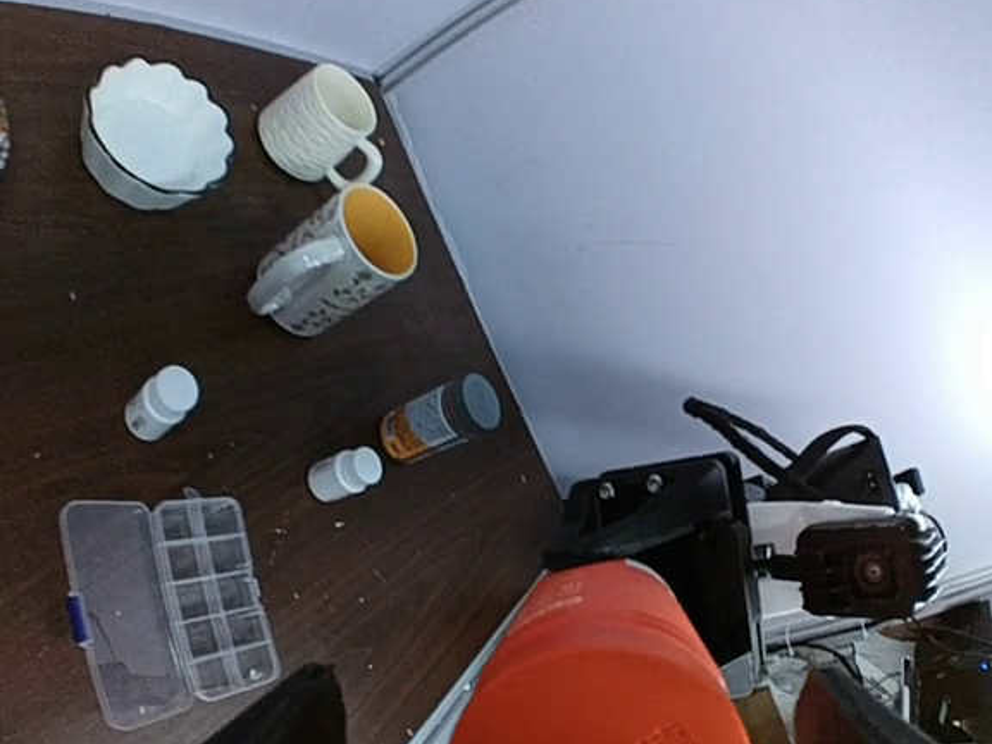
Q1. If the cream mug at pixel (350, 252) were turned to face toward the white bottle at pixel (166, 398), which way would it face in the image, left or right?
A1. Left.

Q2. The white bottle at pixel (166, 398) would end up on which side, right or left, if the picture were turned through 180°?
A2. Right.

